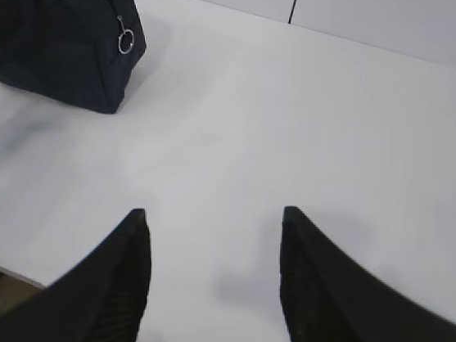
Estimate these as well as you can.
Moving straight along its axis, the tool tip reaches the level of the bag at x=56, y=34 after 35.5 cm.
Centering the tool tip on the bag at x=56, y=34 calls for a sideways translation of 16.3 cm left.
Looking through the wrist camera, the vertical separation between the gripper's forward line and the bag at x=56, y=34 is 0.7 cm up.
